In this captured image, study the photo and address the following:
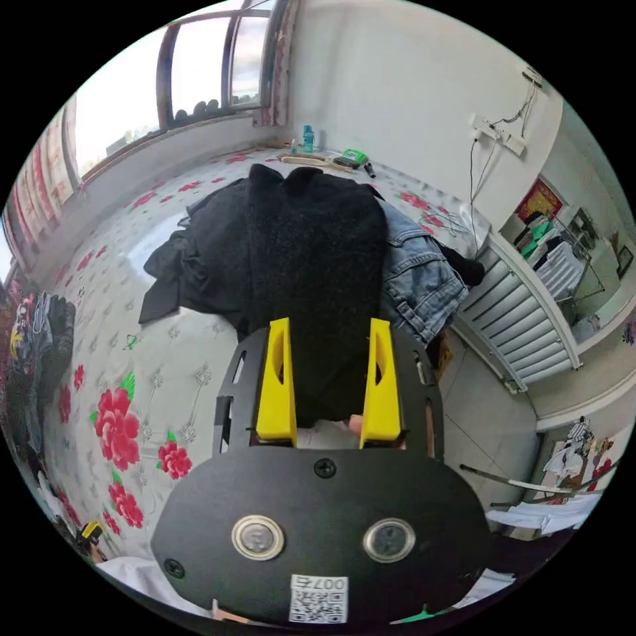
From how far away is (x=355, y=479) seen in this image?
41mm

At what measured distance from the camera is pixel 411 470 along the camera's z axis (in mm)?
41

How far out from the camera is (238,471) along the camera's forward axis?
0.04 metres

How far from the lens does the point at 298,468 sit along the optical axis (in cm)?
4.4

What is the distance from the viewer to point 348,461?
0.05 m

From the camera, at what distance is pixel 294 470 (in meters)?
0.04

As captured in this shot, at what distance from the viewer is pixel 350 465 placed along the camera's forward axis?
45mm

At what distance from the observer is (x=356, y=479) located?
41 mm
